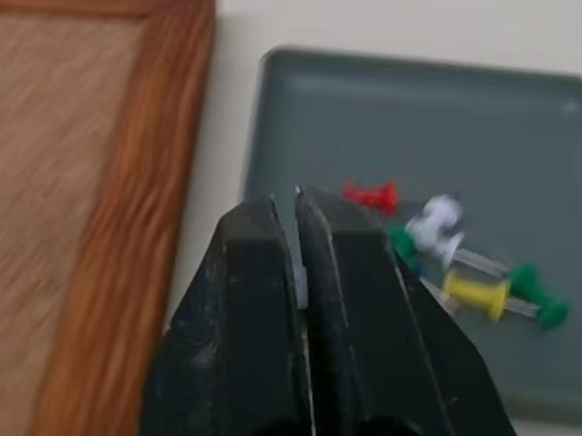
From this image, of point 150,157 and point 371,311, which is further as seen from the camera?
point 150,157

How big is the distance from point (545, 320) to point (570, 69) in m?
0.10

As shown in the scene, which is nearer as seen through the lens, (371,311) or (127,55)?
(371,311)

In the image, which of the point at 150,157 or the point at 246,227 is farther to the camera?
the point at 150,157

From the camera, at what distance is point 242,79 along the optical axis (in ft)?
0.62

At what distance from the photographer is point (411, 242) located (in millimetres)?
164

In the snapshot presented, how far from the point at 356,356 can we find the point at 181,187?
0.10 m

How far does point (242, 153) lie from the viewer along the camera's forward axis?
0.17 meters

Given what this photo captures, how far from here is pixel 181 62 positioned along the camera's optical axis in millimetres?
178

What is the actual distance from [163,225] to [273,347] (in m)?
0.09

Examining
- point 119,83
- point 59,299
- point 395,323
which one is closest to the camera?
point 395,323

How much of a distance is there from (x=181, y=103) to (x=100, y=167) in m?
0.03

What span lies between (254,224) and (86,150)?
9.5 centimetres

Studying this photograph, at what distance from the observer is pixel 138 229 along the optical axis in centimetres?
14.8

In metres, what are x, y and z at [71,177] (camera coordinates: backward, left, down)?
(-0.158, 0.053, -0.009)

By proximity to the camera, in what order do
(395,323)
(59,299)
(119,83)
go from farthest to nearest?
(119,83)
(59,299)
(395,323)

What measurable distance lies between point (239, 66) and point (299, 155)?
3.9 centimetres

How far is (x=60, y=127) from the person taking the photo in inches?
6.55

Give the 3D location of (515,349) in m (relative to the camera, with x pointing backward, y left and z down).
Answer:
(-0.152, -0.047, 0.027)

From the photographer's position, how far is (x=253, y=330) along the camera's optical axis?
0.07 metres

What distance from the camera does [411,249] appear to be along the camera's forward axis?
16.3cm

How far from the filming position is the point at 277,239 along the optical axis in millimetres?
78

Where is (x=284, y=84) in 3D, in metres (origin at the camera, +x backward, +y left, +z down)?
(-0.185, 0.002, -0.037)
